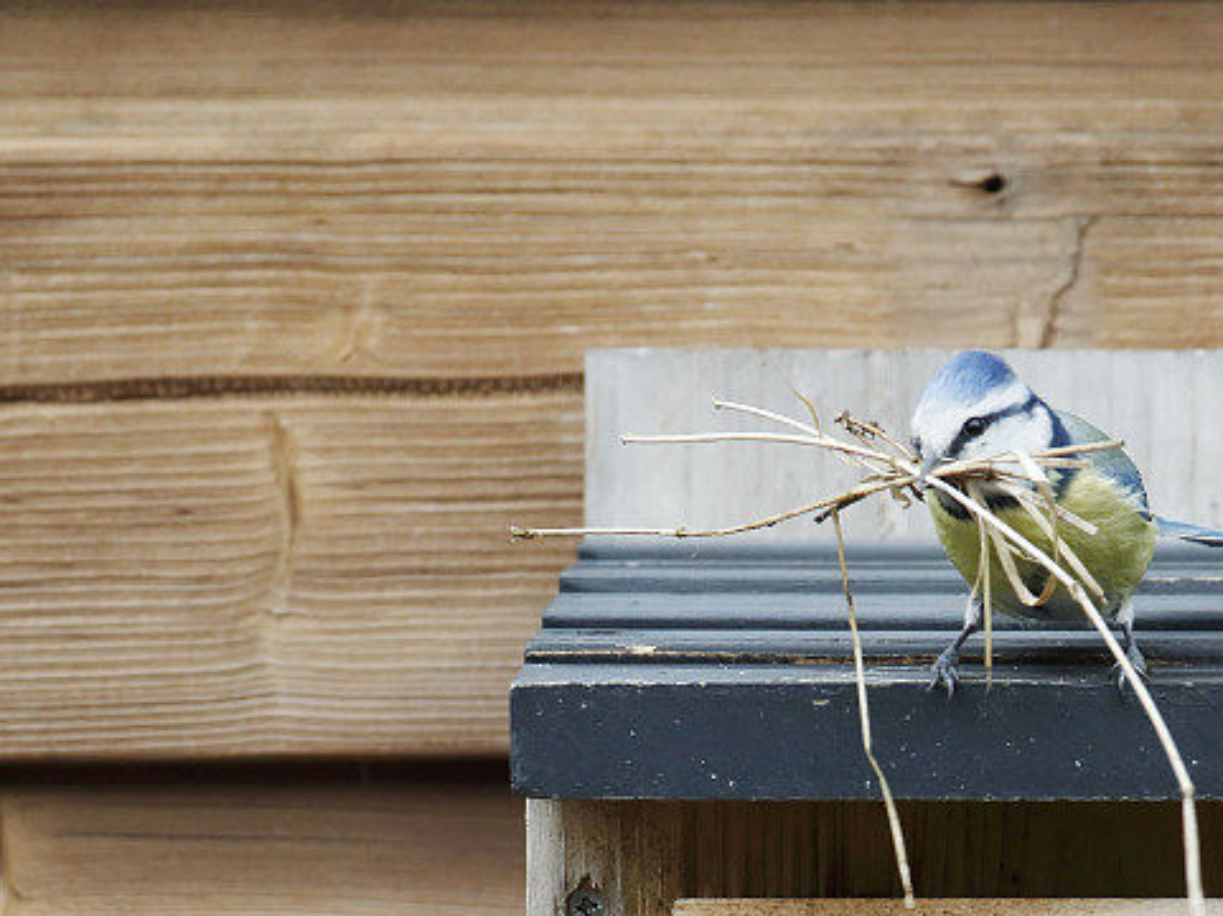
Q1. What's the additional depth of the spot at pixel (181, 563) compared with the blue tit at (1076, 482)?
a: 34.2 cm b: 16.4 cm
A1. b

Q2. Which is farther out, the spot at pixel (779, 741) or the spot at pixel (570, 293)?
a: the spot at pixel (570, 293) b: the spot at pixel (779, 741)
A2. a

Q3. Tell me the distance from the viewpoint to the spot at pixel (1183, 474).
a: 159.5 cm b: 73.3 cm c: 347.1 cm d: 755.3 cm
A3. b

